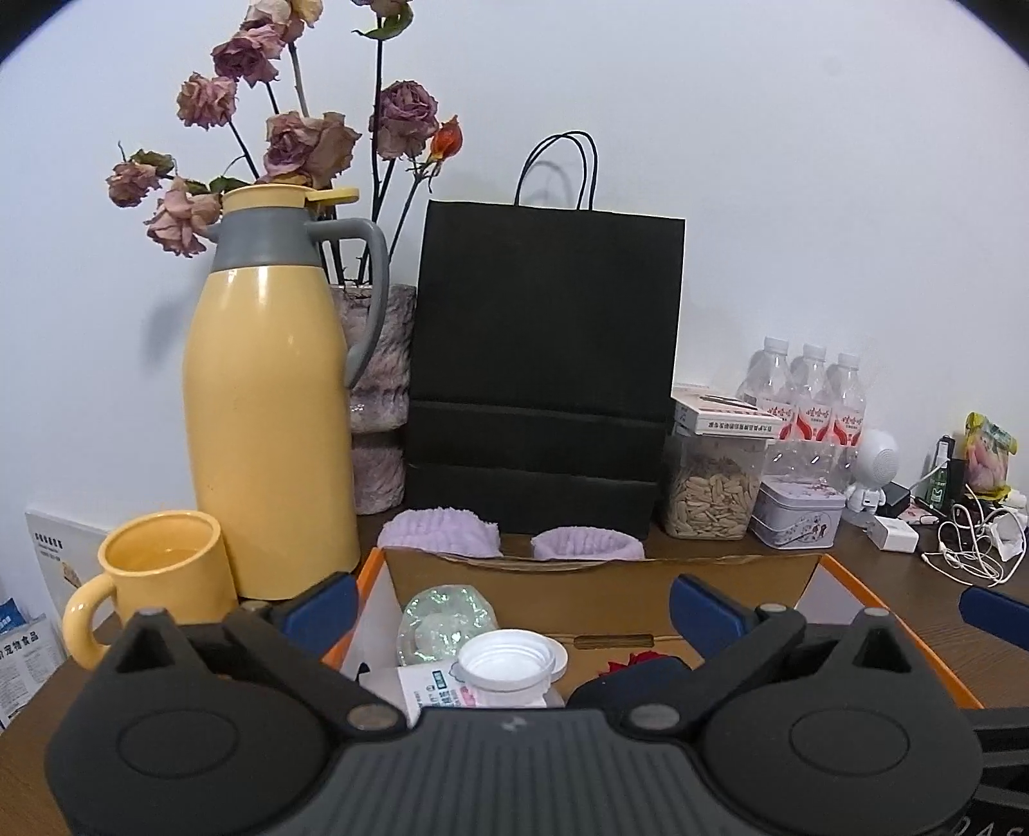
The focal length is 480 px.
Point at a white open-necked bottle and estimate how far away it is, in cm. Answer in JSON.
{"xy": [505, 669], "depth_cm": 18.2}
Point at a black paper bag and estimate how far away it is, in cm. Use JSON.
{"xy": [544, 373], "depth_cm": 44.0}
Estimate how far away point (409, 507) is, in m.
0.483
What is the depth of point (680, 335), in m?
0.532
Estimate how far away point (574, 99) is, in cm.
44.1
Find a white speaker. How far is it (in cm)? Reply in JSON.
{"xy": [875, 470], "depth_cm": 50.8}
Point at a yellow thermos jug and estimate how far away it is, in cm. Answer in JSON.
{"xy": [271, 412], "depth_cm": 29.1}
